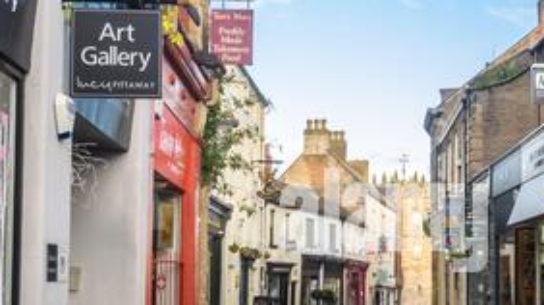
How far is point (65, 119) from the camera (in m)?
6.61
